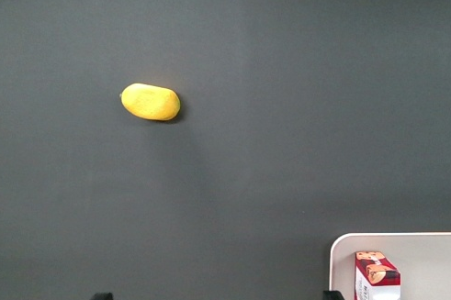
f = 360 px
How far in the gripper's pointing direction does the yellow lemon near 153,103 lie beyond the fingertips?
Approx. 15 in.
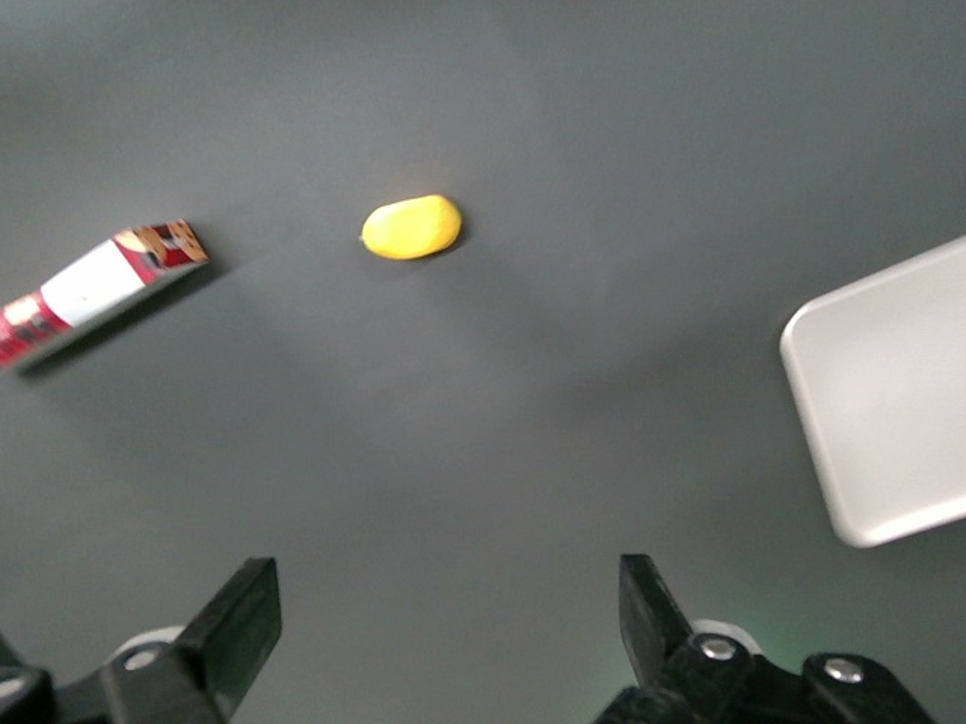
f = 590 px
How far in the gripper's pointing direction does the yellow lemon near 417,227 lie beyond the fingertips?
Approx. 14 in.
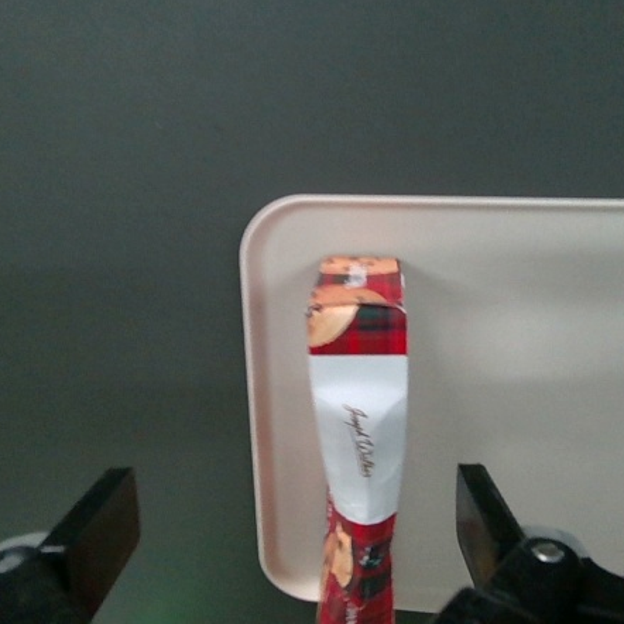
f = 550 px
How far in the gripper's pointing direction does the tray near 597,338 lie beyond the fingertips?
Approx. 5 in.
